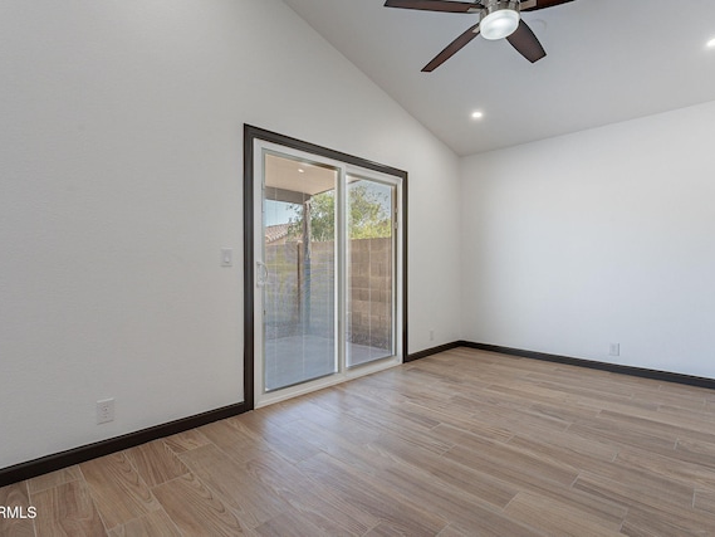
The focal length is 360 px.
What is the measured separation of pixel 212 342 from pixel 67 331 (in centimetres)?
86

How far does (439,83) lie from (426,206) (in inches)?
55.2

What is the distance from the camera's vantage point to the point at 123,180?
2.19m

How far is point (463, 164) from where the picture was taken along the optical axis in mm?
5079

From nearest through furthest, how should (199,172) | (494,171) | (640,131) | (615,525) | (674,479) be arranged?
(615,525) → (674,479) → (199,172) → (640,131) → (494,171)

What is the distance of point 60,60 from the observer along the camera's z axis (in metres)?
1.96

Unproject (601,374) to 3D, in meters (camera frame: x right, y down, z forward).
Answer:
(2.52, 1.09, 3.83)

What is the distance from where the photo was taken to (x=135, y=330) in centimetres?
223

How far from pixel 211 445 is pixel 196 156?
1919 millimetres

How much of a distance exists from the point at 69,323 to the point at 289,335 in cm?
155

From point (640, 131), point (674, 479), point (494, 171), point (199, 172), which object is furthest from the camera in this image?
point (494, 171)

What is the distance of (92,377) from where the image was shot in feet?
6.77

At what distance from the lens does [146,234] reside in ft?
7.47

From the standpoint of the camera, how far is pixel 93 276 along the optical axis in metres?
2.07

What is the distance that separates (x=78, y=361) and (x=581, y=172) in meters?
4.84

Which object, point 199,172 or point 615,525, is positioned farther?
point 199,172

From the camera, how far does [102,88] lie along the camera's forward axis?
210 cm

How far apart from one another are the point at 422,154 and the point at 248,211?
2.55m

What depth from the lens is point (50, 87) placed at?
1934 mm

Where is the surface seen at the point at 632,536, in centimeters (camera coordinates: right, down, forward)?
(113, 110, 153)

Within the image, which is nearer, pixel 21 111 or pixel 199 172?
pixel 21 111

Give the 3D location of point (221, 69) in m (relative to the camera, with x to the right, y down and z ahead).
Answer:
(-1.00, -1.46, 2.63)

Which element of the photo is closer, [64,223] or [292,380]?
[64,223]
